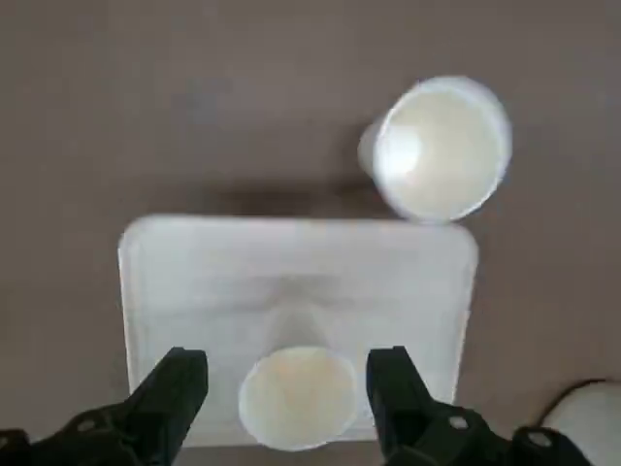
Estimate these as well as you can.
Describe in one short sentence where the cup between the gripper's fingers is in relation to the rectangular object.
The cup is over the rectangular object, near its bottom edge.

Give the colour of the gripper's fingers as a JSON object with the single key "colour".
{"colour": "black"}

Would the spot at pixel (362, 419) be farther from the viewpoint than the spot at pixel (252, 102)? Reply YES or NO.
YES

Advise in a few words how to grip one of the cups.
Grip the sides gently, without squeezing.

